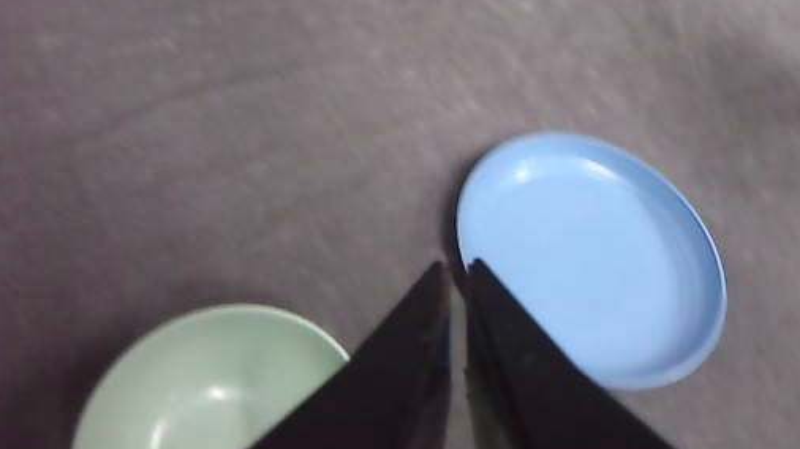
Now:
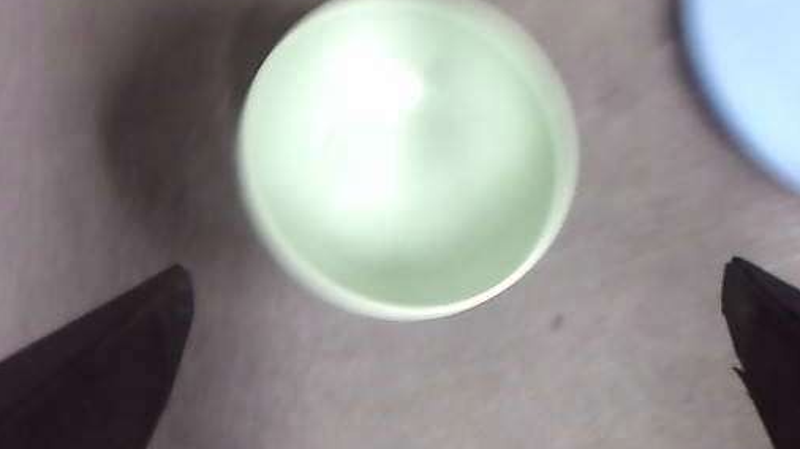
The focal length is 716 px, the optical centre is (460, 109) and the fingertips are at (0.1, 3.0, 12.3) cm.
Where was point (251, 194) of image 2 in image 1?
out of view
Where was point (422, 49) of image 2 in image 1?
[235, 359]
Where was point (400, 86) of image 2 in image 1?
[220, 396]
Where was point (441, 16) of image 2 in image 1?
[247, 328]
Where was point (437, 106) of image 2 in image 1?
[256, 406]
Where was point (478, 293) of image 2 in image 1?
out of view
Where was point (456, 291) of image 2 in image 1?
out of view
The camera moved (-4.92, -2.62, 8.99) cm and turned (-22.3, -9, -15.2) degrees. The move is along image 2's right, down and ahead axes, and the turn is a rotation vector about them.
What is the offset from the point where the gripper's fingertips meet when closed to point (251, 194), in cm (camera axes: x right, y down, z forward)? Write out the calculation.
Same point in image 1: out of view, so can't triangulate
Estimated depth ~ 27.7 cm
Right of the camera = (x - centre x) * depth / focal length = (251 - 460) * 27.7 / 716 = -8.1 cm
Down from the camera = (y - centre y) * depth / focal length = (194 - 109) * 27.7 / 716 = 3.3 cm
From the fingertips = (right, down, depth) - fingertips = (-8.1, 3.3, 27.7) - (0.1, 3.0, 12.3) = (-8.2, 0.3, 15.4) cm
Between the fingers? no
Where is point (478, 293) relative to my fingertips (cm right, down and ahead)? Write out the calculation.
Same point in image 1: out of view, so can't triangulate
Estimated depth ~ 28.9 cm
Right of the camera = (x - centre x) * depth / focal length = (478 - 460) * 28.9 / 716 = 0.7 cm
Down from the camera = (y - centre y) * depth / focal length = (293 - 109) * 28.9 / 716 = 7.4 cm
From the fingertips = (right, down, depth) - fingertips = (0.7, 7.4, 28.9) - (0.1, 3.0, 12.3) = (0.6, 4.4, 16.6) cm
Between the fingers? no
